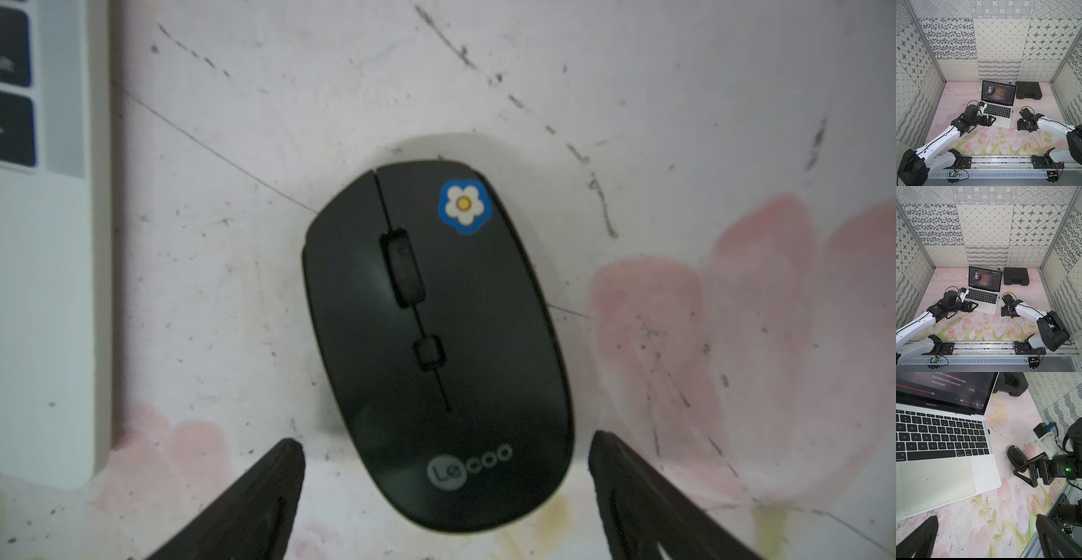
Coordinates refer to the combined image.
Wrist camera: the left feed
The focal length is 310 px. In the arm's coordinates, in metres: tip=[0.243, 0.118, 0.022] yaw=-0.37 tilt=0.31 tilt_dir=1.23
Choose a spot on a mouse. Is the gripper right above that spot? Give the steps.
Mouse: at (435, 340)
Where the gripper would land: (445, 452)
Gap right in the picture ≈ -0.003 m
Gap up in the picture ≈ 0.038 m
Picture right, in the arm's axes = (cos(yaw), sin(yaw)) = (cos(-0.37), sin(-0.37)) = (0.932, -0.362)
Picture up, in the arm's axes = (-sin(yaw), cos(yaw)) = (0.362, 0.932)
Move = gap right · picture right + gap up · picture up = -0.003 · (0.932, -0.362) + 0.038 · (0.362, 0.932) = (0.011, 0.037) m
Goal = tip + move = (0.243, 0.118) + (0.011, 0.037) = (0.254, 0.155) m
Distance to move = √(0.011² + 0.037²) = 0.039 m
Lined up (within 0.02 m)? 0.039 ≥ 0.02, so no
